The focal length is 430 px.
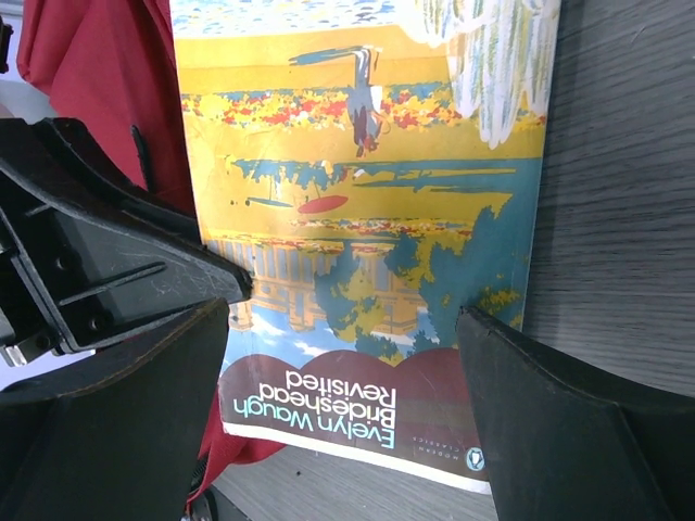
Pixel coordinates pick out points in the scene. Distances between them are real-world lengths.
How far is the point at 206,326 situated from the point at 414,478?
0.159 m

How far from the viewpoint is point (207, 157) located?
157 millimetres

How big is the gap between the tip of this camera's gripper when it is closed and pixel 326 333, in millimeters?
18

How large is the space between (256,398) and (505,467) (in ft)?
0.361

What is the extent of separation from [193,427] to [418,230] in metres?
0.092

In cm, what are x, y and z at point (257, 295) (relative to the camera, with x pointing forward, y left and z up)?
(16.8, 3.6, -1.4)

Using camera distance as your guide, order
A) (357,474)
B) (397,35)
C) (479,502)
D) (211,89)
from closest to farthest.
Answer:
(397,35) < (211,89) < (479,502) < (357,474)

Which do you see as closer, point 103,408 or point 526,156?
point 103,408

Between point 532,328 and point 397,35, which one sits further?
point 532,328

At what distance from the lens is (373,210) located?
0.147m

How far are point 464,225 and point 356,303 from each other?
0.155 feet

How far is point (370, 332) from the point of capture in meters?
0.156

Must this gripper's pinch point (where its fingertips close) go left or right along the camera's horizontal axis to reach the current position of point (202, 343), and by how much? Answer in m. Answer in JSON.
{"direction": "left", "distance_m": 0.040}

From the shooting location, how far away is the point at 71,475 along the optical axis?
0.222 ft

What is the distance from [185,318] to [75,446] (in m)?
0.058

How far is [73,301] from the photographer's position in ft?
0.507

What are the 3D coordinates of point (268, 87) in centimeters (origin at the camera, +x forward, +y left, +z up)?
(14.5, 2.7, 5.9)

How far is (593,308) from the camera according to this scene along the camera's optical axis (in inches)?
5.57

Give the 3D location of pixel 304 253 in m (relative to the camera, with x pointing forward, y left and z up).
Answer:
(0.158, 0.016, 0.002)

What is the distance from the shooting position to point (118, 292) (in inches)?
6.37

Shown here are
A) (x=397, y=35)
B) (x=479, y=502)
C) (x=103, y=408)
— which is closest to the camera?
(x=103, y=408)

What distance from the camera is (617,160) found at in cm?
12.7

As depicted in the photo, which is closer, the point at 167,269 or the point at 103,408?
the point at 103,408

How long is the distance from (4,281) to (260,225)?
0.316 feet

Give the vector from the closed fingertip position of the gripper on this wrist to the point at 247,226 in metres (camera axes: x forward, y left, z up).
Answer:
(0.012, 0.036, 0.031)

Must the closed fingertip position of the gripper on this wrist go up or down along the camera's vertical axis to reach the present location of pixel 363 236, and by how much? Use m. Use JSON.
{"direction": "up", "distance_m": 0.026}

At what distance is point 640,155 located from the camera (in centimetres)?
12.3
